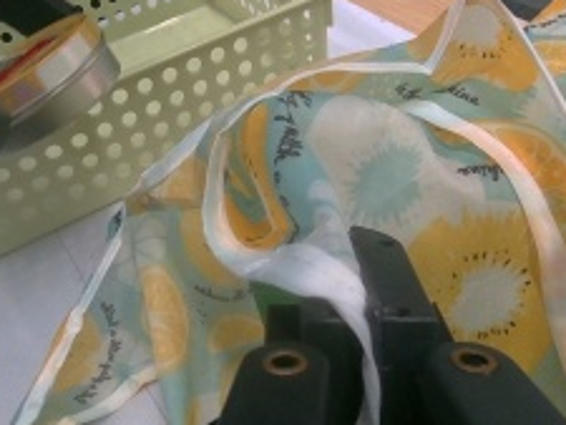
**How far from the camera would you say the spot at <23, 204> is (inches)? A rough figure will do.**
12 inches.

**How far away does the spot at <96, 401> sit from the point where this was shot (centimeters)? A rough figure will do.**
25 centimeters.

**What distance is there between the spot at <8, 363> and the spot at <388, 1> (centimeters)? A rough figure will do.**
43 centimeters.

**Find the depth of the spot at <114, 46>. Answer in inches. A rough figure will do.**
19 inches.

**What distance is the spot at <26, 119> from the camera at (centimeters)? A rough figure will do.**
21 centimeters.

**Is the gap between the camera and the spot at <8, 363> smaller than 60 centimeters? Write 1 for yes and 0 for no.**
1

